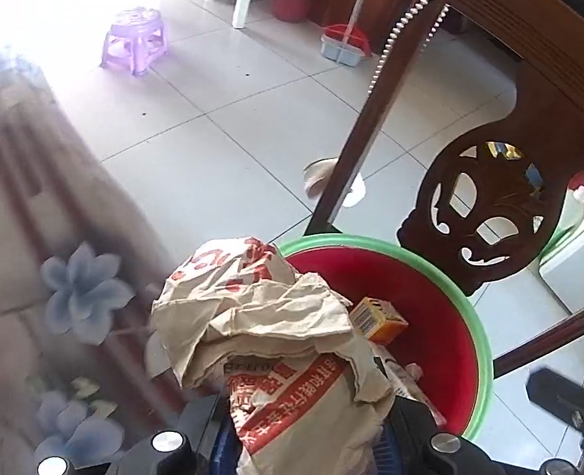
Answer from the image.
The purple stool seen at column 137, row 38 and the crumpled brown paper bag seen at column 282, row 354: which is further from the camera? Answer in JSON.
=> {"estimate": "purple stool"}
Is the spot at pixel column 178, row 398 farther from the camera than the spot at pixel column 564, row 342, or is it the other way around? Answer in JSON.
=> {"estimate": "spot at pixel column 564, row 342"}
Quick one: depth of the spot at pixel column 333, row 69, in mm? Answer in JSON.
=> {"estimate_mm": 1806}
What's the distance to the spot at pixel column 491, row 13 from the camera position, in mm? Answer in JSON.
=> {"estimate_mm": 310}
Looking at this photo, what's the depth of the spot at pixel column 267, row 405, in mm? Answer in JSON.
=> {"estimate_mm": 75}
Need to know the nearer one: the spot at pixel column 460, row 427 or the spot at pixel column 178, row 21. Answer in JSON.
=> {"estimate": "spot at pixel column 460, row 427"}
